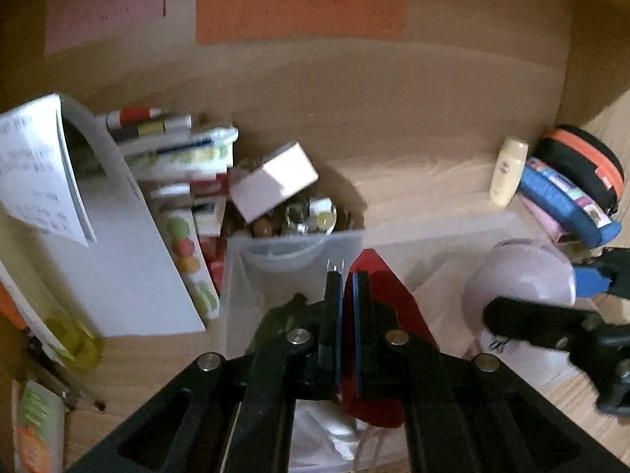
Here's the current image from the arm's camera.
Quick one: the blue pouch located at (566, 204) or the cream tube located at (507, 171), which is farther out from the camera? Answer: The cream tube.
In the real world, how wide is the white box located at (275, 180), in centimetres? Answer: 3.5 cm.
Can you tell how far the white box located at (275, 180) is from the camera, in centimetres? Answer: 22.8 cm.
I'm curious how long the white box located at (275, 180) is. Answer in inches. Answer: 2.8 in.
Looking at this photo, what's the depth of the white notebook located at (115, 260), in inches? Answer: 6.0 in.
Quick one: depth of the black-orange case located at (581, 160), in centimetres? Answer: 30.3 cm.
